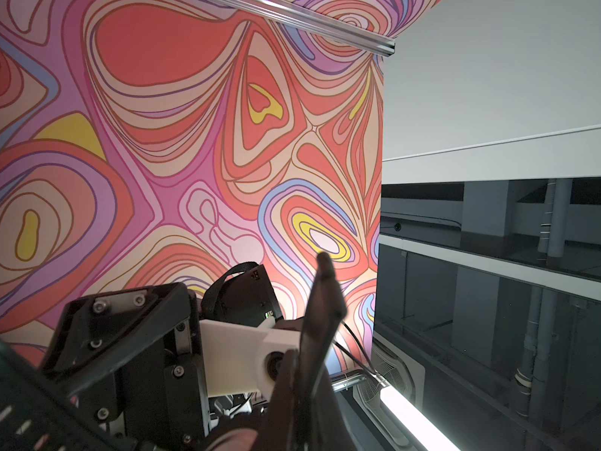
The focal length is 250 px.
Operator: Need the farther of the spot at pixel (544, 274) and the spot at pixel (98, 81) from the camera.
Robot: The spot at pixel (544, 274), by depth.
Operator: If you measured straight from the spot at pixel (539, 206) to the spot at pixel (56, 154) with a ruler, what would you get?
Robot: About 2349 mm.
Operator: farther from camera: the spot at pixel (143, 96) than the spot at pixel (552, 92)?
Robot: No.
Operator: Quick sanity check: the spot at pixel (444, 435) more than 1000 mm out from the camera?
Robot: No.
